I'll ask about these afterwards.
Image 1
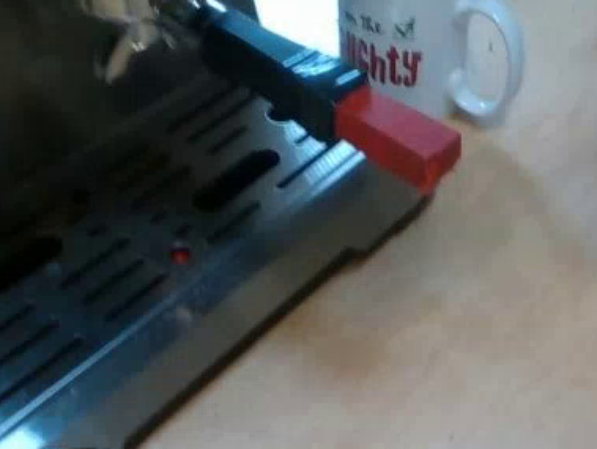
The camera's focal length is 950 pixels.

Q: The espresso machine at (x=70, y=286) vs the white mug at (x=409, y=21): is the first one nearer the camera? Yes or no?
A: yes
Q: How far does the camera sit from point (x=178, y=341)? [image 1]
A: about 421 millimeters
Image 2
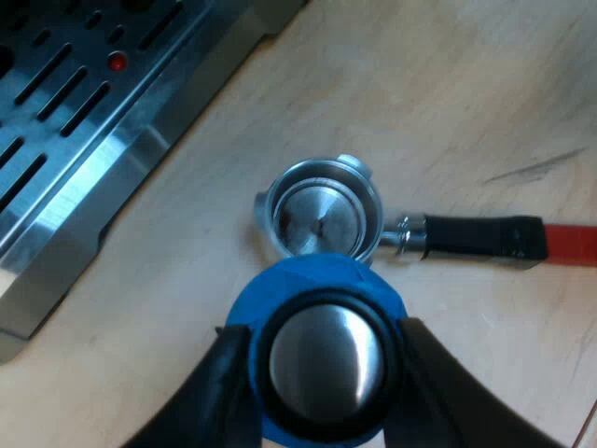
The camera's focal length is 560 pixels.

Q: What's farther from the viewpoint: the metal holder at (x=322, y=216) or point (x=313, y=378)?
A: the metal holder at (x=322, y=216)
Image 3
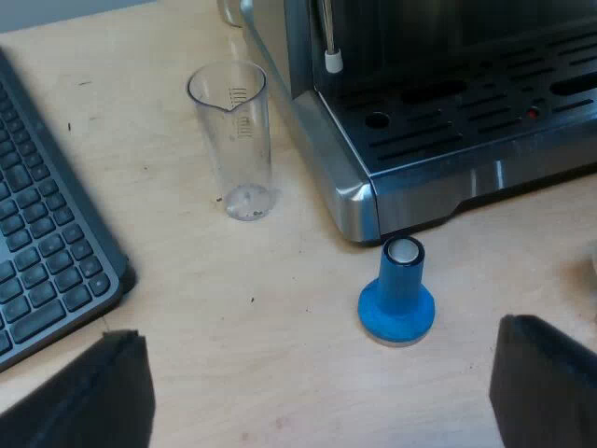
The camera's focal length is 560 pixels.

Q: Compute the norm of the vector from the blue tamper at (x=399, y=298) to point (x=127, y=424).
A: about 258 millimeters
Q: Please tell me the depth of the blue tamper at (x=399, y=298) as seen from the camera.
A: about 346 millimeters
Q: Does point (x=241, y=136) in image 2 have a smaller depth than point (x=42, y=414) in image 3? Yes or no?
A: no
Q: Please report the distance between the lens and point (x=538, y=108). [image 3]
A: about 428 millimeters
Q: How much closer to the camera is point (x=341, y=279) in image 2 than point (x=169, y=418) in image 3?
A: 206 millimeters
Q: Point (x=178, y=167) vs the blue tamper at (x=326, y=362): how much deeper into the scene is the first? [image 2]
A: about 257 millimeters
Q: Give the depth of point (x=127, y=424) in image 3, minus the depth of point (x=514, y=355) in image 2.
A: -217 millimeters
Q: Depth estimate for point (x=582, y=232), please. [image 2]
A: about 323 millimeters
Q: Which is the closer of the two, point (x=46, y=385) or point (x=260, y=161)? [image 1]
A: point (x=46, y=385)
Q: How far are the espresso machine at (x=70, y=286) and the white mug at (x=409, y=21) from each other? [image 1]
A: about 247 millimeters
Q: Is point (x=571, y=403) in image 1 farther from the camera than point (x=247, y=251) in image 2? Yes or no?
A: yes
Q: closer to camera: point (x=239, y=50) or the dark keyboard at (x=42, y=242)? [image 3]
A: the dark keyboard at (x=42, y=242)
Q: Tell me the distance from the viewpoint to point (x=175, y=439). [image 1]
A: about 440 millimeters
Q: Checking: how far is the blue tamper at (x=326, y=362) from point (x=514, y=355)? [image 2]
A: about 265 millimeters
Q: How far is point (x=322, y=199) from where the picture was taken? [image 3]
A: about 454 millimeters
